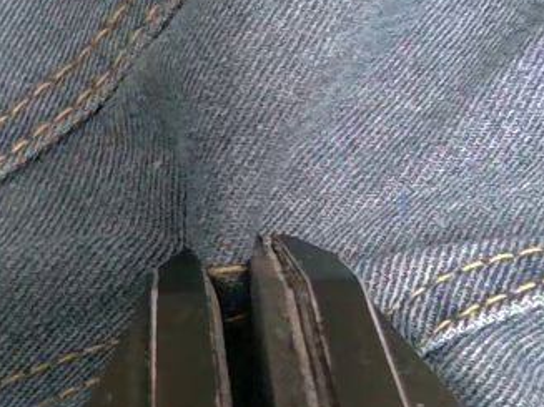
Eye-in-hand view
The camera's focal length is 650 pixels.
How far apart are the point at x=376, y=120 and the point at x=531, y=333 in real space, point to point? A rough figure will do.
The distance is about 4 centimeters.

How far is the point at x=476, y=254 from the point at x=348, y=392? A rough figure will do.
I get 4 centimeters.

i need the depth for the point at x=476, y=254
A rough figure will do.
10 centimeters from the camera.

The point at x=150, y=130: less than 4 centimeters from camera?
No

